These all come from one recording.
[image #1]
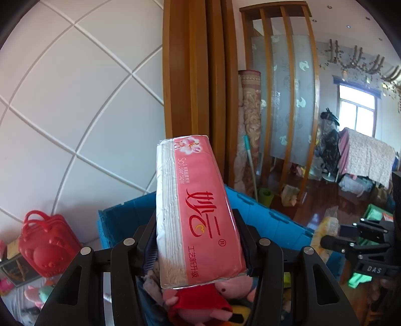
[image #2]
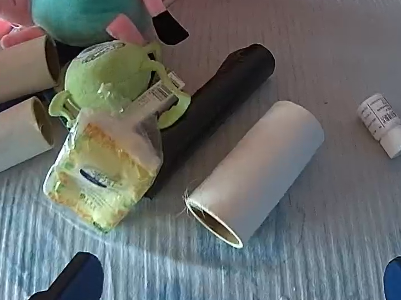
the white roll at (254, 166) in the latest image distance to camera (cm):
21
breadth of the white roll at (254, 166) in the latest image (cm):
4
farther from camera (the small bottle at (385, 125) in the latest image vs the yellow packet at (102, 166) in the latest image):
small bottle
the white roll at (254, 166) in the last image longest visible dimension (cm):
11
